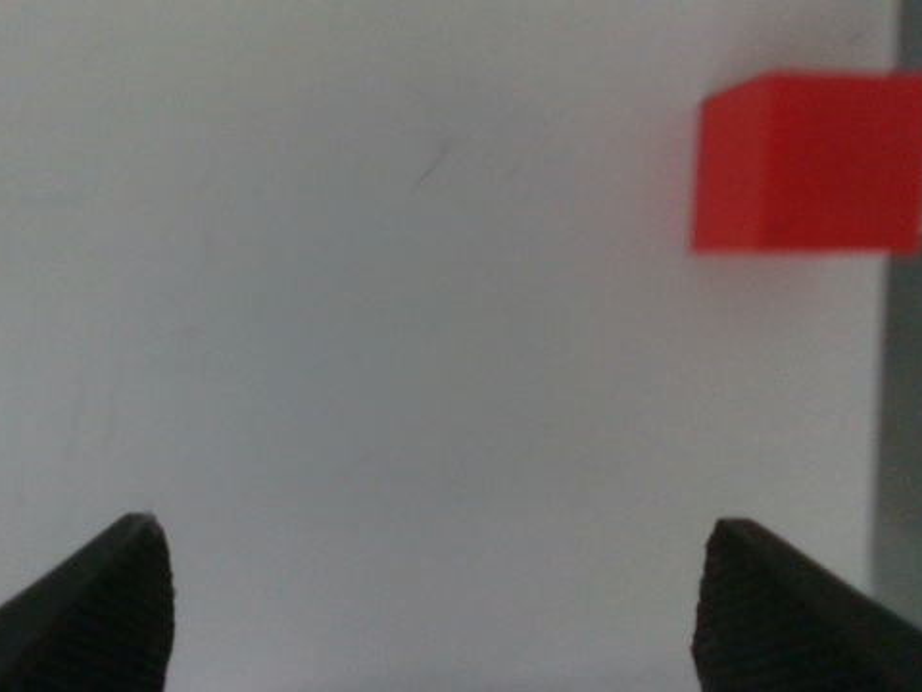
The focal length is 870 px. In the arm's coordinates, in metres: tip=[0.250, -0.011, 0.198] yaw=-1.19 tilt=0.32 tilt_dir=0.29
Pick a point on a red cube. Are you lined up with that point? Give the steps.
Red cube: at (813, 162)
Going straight down, the gripper lands at: (395, 412)
Gap right in the image ~ 0.118 m
Gap up in the image ~ 0.080 m
Image right, in the arm's axes = (cos(yaw), sin(yaw)) = (cos(-1.19), sin(-1.19)) = (0.372, -0.928)
Image up, in the arm's axes = (-sin(yaw), cos(yaw)) = (0.928, 0.372)
Move = gap right * image right + gap up * image up = 0.118 * (0.372, -0.928) + 0.080 * (0.928, 0.372) = (0.118, -0.080) m
New position = tip + move = (0.250, -0.011) + (0.118, -0.080) = (0.368, -0.091) m
Length of the move = sqrt(0.118**2 + (-0.080)**2) = 0.143 m
Lined up (within 0.02 m)? 0.143 >= 0.02, so no
